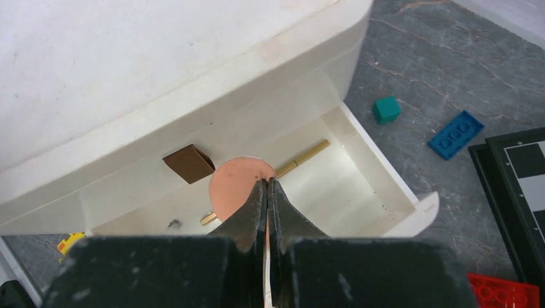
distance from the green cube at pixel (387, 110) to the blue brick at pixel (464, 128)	10.1 cm.
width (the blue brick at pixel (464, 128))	3.3 cm.
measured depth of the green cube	35.3 cm.
